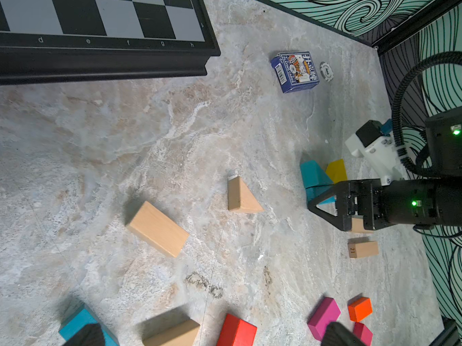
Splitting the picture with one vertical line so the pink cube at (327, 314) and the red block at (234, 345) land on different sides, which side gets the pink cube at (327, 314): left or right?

right

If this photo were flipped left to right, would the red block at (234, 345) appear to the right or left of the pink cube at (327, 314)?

right

